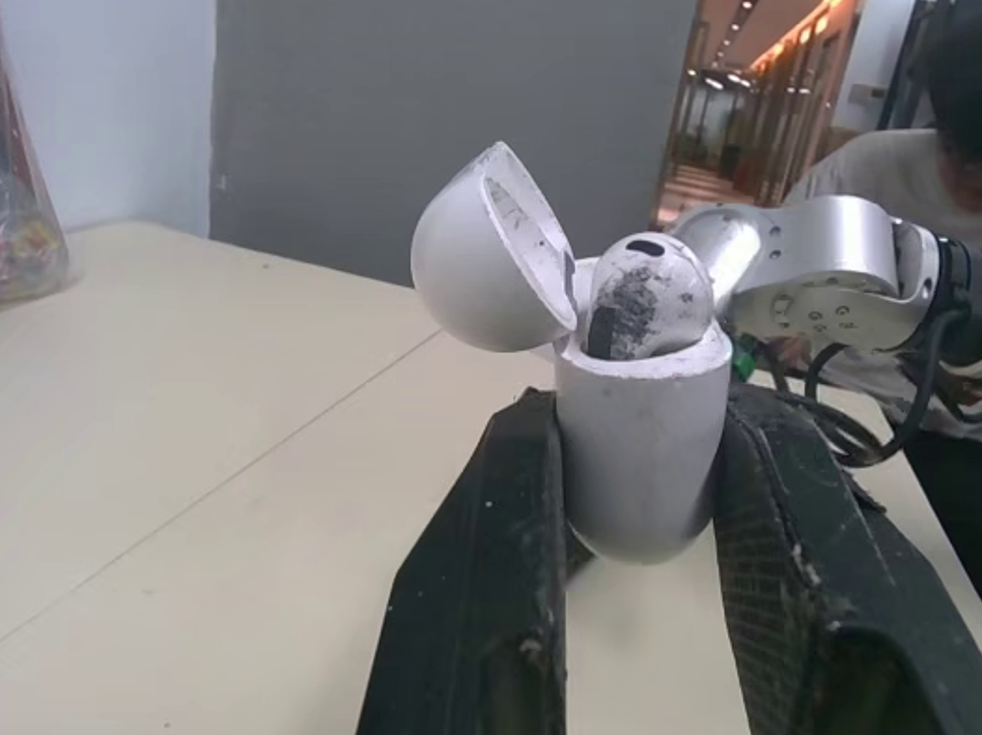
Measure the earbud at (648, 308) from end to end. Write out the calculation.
True size ≈ 1.4 cm
Edges: (648, 234), (648, 357)
Size in pixels = 357 - 234 = 123 px
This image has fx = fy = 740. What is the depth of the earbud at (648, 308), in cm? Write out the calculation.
Depth = focal length × true size / size in pixels = 740 × 1.4 / 123 = 8.4 cm
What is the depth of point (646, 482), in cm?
7.9
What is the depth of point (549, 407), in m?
0.09
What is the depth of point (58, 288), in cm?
55.6
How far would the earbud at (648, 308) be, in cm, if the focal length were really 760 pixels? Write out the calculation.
Depth = focal length × true size / size in pixels = 760 × 1.4 / 123 = 8.7 cm
